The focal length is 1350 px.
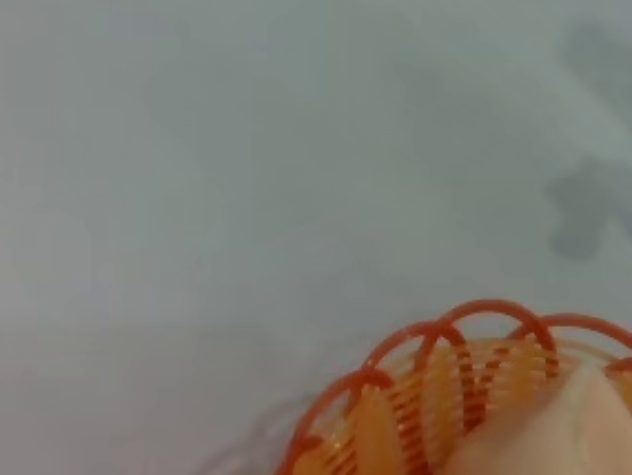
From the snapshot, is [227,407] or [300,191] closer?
[227,407]

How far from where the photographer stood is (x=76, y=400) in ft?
1.137

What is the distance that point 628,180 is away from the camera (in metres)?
0.519

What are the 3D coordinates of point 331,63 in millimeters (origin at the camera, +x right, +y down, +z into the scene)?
(6, -63, 486)

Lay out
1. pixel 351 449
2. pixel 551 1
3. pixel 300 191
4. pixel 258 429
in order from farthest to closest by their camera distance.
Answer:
pixel 551 1, pixel 300 191, pixel 258 429, pixel 351 449

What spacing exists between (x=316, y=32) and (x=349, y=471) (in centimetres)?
22.2

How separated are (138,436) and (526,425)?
0.099 m

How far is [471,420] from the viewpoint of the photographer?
346 mm

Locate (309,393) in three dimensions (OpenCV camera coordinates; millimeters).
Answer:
(-2, 43, 380)

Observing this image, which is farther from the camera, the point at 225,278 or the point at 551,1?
the point at 551,1

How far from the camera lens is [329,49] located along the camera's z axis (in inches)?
19.32

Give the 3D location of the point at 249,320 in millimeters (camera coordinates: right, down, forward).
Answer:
(-19, 24, 389)

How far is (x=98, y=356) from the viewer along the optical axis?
1.175 feet

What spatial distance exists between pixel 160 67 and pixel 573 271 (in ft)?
0.516

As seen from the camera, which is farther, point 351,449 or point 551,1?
point 551,1

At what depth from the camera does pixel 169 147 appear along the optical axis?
1.381 feet

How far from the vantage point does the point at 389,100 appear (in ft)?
1.594

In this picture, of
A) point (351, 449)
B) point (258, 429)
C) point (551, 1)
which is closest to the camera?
point (351, 449)

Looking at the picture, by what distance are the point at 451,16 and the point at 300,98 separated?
0.350 feet

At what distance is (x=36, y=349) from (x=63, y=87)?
100 mm

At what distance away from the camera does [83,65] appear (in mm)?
429

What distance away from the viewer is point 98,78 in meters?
0.428
